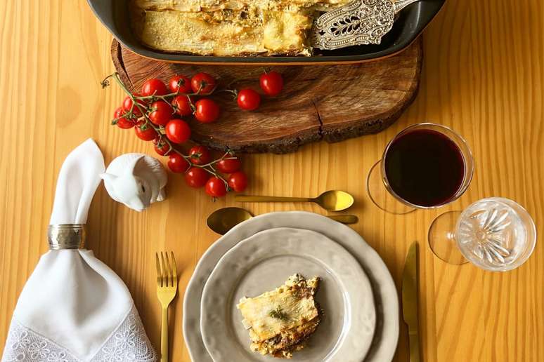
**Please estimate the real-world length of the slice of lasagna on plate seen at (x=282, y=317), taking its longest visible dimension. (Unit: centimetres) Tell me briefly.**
Roughly 11.5 cm.

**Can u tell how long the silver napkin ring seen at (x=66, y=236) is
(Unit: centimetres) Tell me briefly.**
I'd say 4.8 cm.

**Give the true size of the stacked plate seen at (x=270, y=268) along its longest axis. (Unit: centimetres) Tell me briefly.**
Roughly 25.2 cm at its longest.

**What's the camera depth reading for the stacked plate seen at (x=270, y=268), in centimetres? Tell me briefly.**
It's 89.7 cm away.

